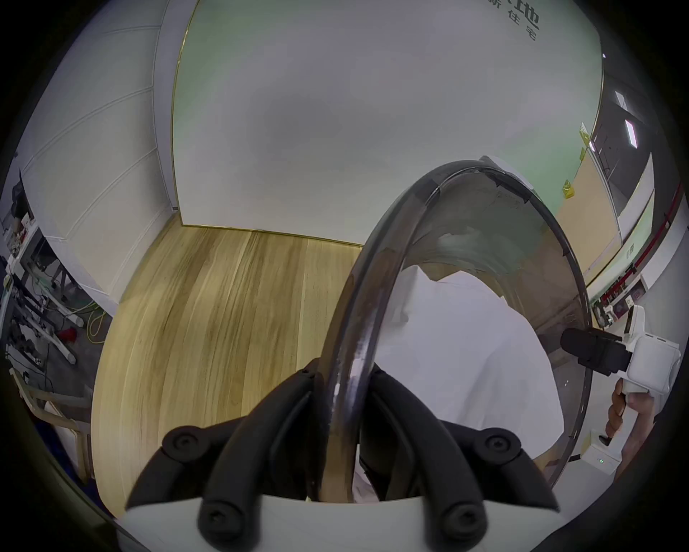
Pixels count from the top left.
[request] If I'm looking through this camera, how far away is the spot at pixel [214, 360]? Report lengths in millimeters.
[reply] Depth: 268 mm.
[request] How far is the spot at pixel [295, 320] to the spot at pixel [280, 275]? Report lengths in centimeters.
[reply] About 10 cm apart.
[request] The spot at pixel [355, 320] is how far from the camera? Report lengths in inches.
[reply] Somewhere near 3 in.
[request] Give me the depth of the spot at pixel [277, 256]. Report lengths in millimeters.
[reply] The depth is 431 mm.
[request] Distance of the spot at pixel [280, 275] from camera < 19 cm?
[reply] No.
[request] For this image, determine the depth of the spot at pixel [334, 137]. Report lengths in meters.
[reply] It's 0.33 m away.
